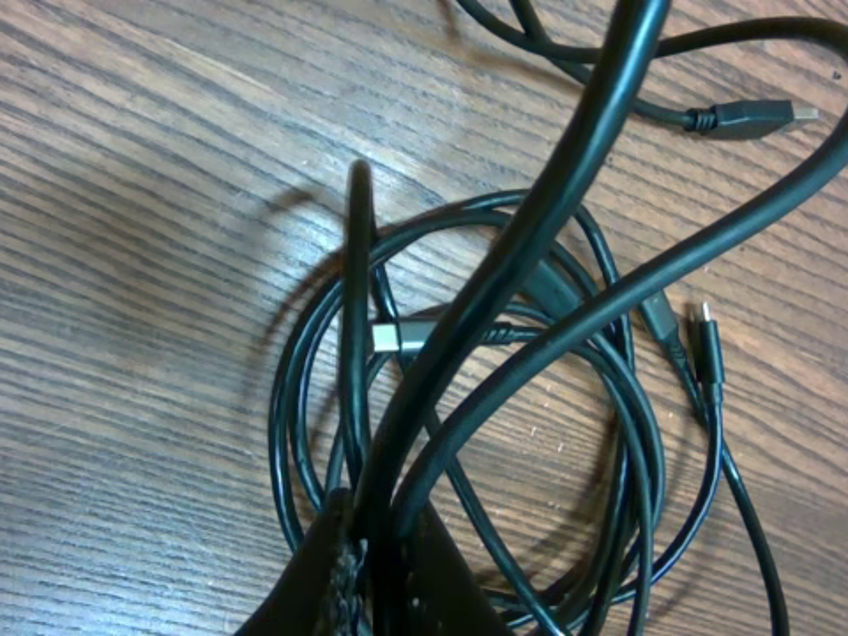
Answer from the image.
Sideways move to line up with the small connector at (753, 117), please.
Right 13.2 centimeters
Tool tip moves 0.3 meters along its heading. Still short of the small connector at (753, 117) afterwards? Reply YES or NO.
NO
